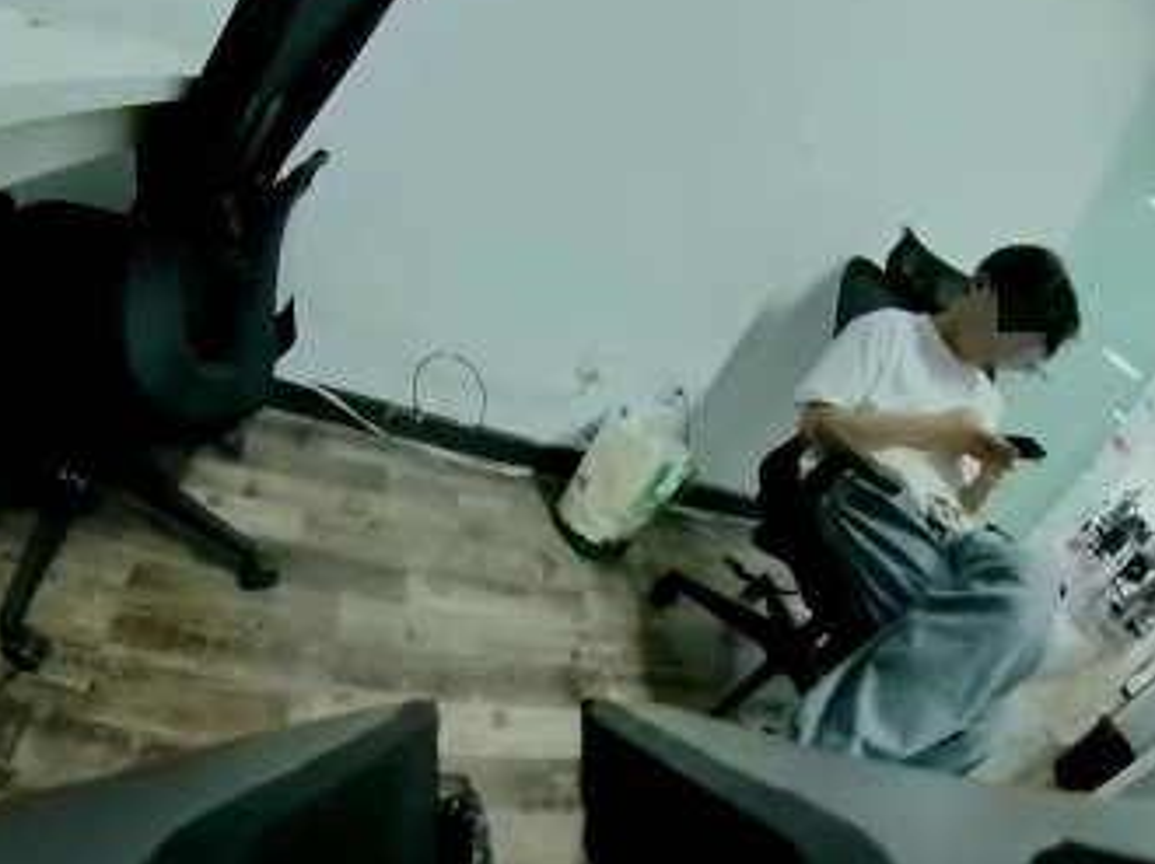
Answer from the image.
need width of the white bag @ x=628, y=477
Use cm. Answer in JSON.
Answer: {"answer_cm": 22.7}
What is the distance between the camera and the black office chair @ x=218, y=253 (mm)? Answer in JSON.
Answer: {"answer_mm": 545}
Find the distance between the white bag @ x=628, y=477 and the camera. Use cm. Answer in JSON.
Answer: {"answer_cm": 121.4}
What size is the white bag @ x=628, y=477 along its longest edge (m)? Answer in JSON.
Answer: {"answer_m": 0.354}
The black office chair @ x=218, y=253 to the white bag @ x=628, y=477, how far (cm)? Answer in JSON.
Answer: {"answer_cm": 95.2}
